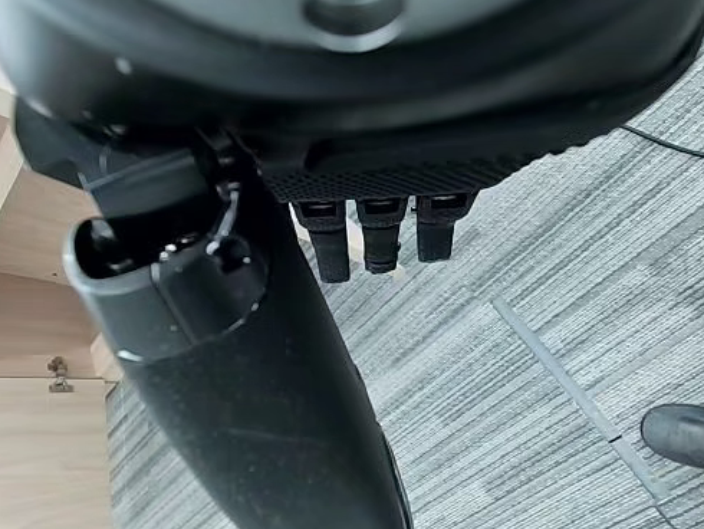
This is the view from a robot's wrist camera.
| far object pixel (168, 324) vs pixel (528, 512) | Pixel (528, 512). |
| range to pixel (124, 362) | 7.3 centimetres. |
| pixel (196, 391) camera depth | 7.5 centimetres. |
| measured depth of pixel (127, 308) | 6.6 centimetres. |
| nearer to lens (pixel (259, 434) / pixel (588, 327)) | Pixel (259, 434). |
